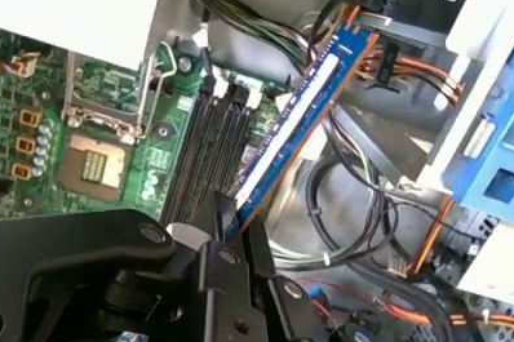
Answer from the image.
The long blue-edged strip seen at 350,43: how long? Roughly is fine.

close to 2 inches

